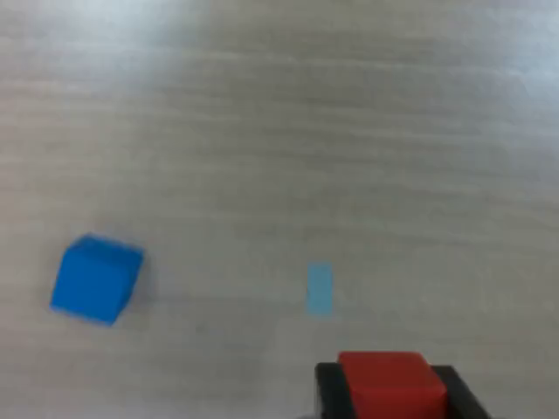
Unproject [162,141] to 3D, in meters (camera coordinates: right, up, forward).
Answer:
(-0.047, 0.028, 0.217)

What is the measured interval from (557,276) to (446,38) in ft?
0.367

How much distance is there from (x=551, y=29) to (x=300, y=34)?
0.319ft

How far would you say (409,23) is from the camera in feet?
0.682

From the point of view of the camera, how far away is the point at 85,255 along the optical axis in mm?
203

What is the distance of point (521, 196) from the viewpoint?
22.4cm

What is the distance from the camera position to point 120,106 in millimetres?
213

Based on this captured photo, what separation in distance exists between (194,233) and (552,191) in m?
0.150

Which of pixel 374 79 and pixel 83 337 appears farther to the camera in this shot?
pixel 83 337

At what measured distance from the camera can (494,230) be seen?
0.227 metres

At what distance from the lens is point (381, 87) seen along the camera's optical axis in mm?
213

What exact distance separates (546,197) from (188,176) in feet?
0.488

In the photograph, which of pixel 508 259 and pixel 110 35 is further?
pixel 508 259

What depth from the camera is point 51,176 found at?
22.0cm

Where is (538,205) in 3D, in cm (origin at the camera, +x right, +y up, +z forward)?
(10.8, 0.2, 22.5)

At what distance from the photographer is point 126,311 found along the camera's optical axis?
0.233 meters

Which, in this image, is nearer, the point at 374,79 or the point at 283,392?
the point at 374,79

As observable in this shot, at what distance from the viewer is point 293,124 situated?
21.6 cm

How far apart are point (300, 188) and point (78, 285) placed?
0.095 metres

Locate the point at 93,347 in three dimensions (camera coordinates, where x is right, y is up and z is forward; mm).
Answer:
(-82, -60, 237)

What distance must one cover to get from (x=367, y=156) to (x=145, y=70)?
9.5 centimetres
